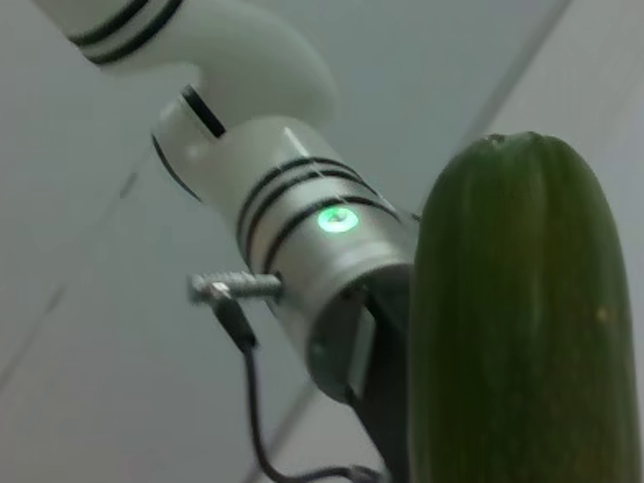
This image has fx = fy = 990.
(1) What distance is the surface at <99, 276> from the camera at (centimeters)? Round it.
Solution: 114 centimeters
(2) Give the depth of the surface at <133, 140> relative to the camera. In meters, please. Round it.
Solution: 1.12 meters
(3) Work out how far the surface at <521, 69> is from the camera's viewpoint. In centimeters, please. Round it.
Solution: 116 centimeters
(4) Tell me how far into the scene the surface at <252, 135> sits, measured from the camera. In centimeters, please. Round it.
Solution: 45 centimeters
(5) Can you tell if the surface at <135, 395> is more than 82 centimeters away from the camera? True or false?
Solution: True
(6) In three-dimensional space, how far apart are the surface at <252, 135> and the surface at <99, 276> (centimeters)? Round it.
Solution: 73 centimeters
